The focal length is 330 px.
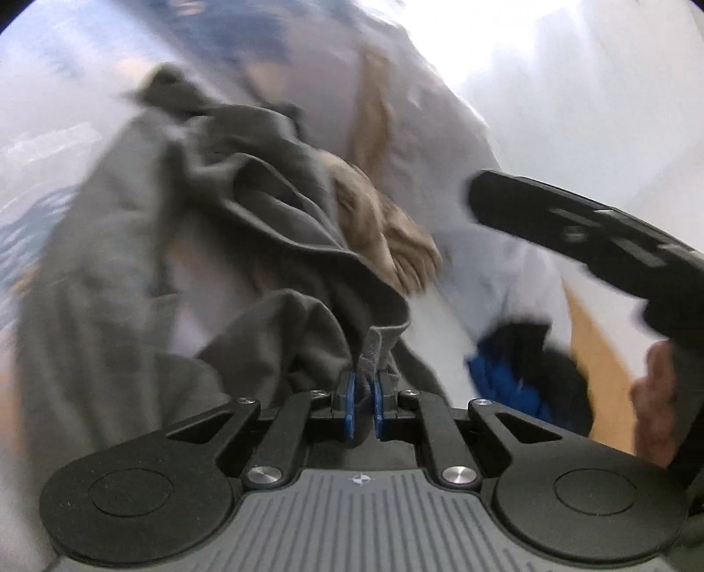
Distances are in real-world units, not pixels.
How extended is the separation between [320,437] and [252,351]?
0.231 ft

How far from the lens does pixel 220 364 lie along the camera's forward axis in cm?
14.2

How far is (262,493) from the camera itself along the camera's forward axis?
0.054m

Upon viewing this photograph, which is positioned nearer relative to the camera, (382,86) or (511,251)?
(382,86)

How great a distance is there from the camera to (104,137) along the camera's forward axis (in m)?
0.158

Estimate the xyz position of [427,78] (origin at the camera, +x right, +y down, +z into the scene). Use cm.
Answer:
(11.8, -41.4, 50.0)

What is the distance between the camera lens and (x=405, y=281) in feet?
1.263

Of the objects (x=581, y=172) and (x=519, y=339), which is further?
(x=581, y=172)

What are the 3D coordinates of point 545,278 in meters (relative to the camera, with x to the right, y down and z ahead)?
(0.499, -0.062, 0.810)

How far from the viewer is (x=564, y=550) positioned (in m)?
0.035

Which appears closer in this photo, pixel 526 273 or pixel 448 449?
pixel 448 449

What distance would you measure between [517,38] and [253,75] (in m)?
1.097

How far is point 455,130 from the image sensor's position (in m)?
0.536

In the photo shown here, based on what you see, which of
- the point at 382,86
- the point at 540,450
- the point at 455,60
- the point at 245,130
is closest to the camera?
the point at 540,450

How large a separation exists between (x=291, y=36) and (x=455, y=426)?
533 millimetres

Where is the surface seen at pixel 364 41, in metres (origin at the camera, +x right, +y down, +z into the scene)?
(0.001, -0.423, 0.413)

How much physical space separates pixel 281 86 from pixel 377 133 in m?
0.166

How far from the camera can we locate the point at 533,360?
28.82 inches

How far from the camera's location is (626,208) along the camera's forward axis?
1239 mm

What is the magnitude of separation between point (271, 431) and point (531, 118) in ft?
4.611

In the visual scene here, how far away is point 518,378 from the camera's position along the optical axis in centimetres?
72.0

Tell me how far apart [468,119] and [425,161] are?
136mm

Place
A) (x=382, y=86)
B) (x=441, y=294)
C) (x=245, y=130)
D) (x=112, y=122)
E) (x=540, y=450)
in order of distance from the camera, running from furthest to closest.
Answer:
(x=441, y=294), (x=382, y=86), (x=245, y=130), (x=112, y=122), (x=540, y=450)
